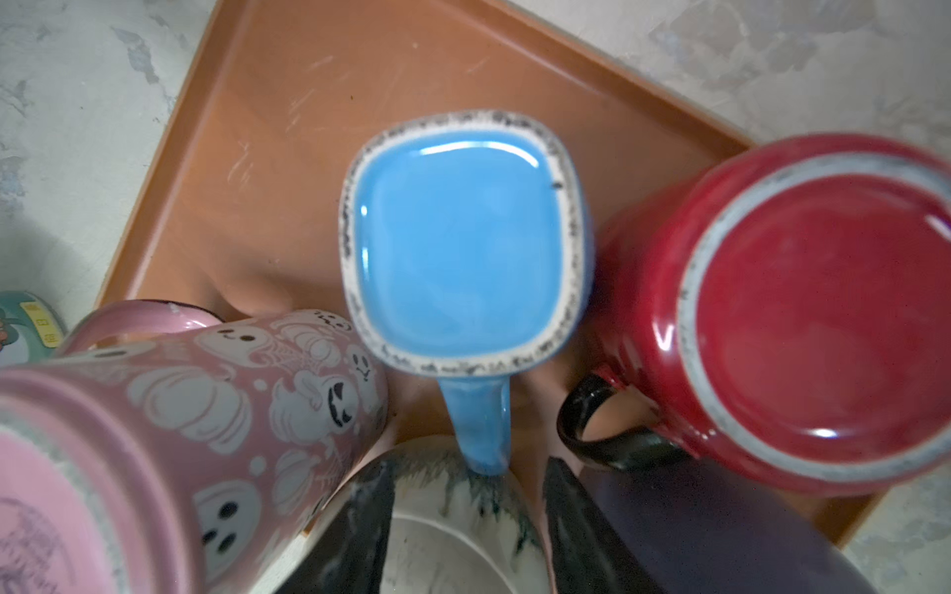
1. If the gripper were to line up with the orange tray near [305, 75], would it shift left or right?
For the orange tray near [305, 75], it's left.
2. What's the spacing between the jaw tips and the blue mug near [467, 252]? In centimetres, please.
The blue mug near [467, 252] is 6.4 cm away.
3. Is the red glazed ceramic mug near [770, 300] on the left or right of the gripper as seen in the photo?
Pretty sure it's right.
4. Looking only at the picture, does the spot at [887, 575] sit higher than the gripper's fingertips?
No.
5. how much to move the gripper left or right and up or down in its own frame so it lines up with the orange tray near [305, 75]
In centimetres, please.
Shift 8.6 cm to the left and 10.4 cm up.
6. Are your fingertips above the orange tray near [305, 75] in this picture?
No.
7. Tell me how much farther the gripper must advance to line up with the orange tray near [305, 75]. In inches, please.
That'd be 5.9 in.
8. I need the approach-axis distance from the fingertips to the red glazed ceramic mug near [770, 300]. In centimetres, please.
Close to 0.8 cm.
